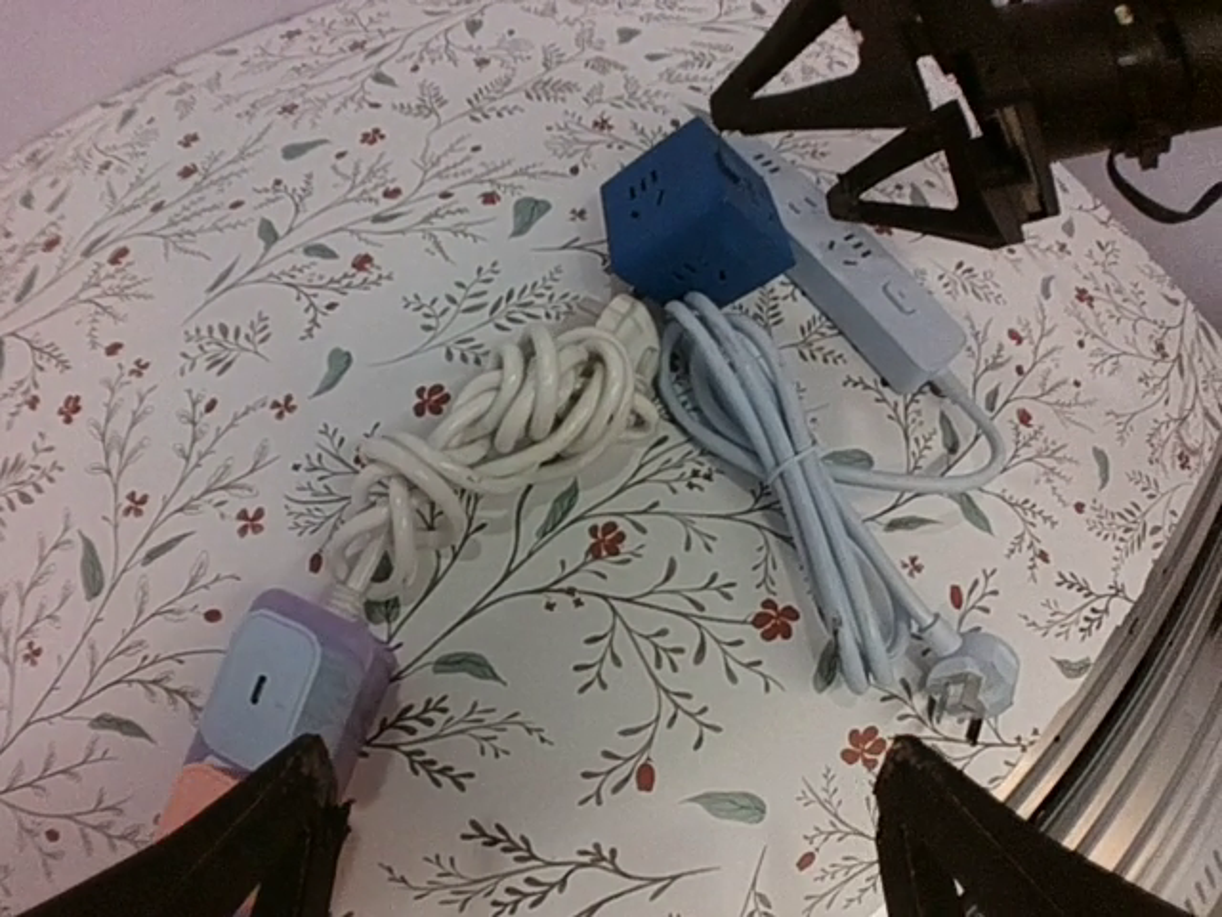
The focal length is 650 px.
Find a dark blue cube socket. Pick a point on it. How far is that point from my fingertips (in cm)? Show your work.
Where the fingertips would meet: pixel (607, 786), depth ≈ 9.3 cm
Dark blue cube socket: pixel (690, 214), depth ≈ 24.0 cm
Ahead = object depth − fingertip depth = 24.0 − 9.3 = 14.7 cm
Right of the fingertips ≈ 3.3 cm
Down from the fingertips ≈ -14.3 cm
Straight-line distance = √(ahead² + right² + down²) = √(14.7² + 3.3² + (-14.3)²) = 20.8 cm
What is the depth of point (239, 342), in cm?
27.9
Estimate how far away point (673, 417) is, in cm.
27.9
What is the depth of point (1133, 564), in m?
0.265
